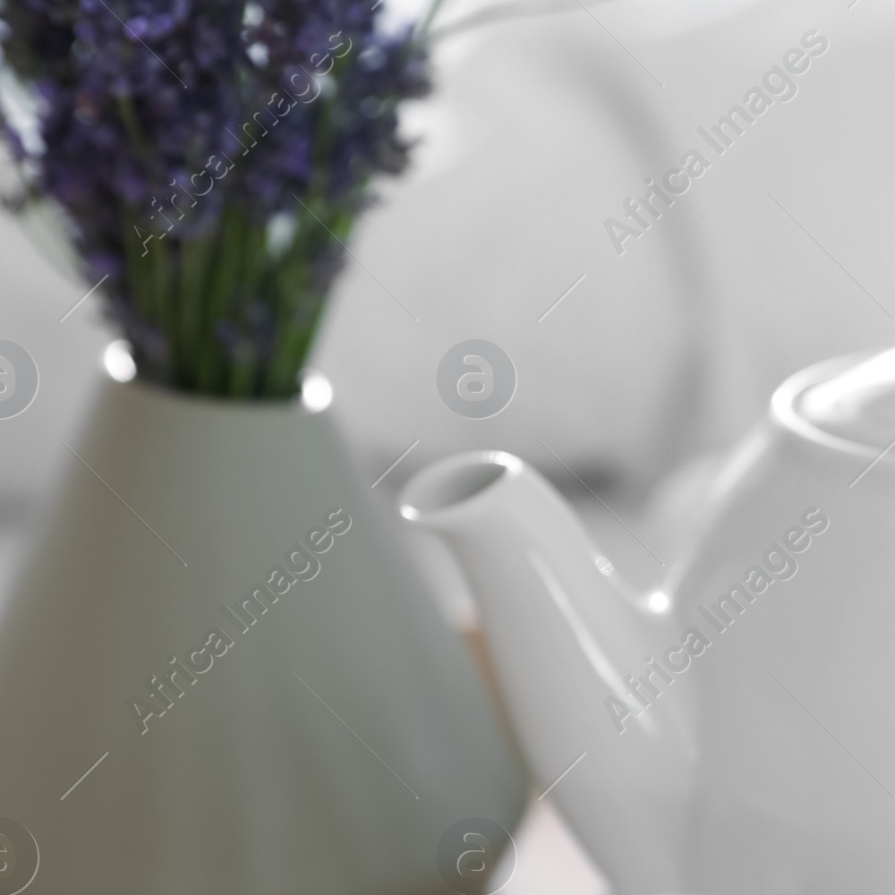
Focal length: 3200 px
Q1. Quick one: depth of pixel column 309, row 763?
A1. 57.9 cm

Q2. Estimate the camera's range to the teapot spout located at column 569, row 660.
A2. 56.0 cm

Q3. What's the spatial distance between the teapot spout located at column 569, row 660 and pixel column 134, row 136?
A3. 11.7 cm

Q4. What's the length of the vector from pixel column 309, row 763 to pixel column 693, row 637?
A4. 7.6 cm

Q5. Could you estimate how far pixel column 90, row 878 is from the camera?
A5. 57.0 cm

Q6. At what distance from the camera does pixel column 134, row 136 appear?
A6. 54.6 cm

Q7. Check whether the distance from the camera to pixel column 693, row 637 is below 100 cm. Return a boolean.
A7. True

